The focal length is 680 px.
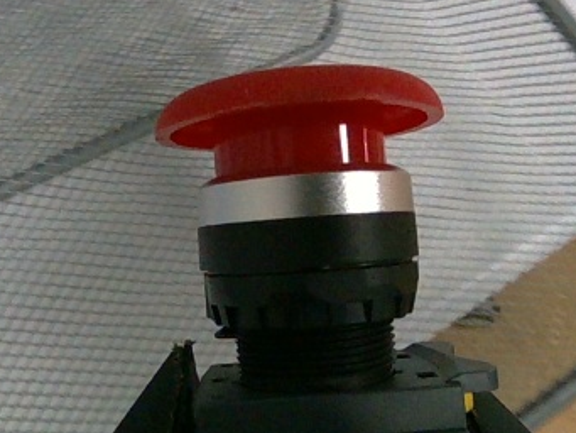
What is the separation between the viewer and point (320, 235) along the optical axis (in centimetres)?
8.2

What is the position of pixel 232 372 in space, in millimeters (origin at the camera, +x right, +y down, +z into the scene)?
(-8, 22, 96)

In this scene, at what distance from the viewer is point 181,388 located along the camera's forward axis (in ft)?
0.285

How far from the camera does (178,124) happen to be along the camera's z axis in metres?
0.085

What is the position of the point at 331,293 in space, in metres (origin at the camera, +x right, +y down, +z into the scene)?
(0.005, 0.009, 0.082)

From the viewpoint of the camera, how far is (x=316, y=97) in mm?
81

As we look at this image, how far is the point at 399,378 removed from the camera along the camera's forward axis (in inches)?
3.45

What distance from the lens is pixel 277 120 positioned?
8.4 cm

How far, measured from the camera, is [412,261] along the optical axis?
0.090 m

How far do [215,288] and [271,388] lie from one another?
1.5cm

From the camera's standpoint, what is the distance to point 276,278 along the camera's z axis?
0.083 metres

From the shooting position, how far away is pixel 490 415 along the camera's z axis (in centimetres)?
8.7

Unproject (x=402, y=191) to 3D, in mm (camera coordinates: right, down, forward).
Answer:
(15, -3, 89)
